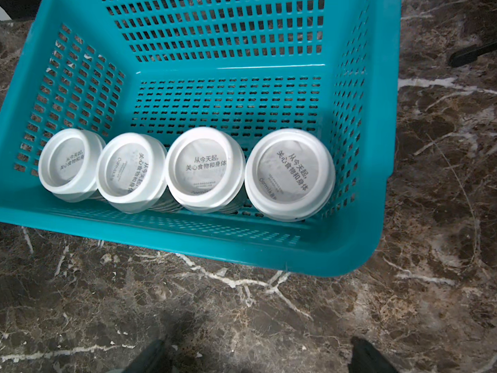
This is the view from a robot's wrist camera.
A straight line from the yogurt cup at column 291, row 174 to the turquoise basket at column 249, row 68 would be 7.3 inches long.
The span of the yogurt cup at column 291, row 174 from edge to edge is 2.8 inches.
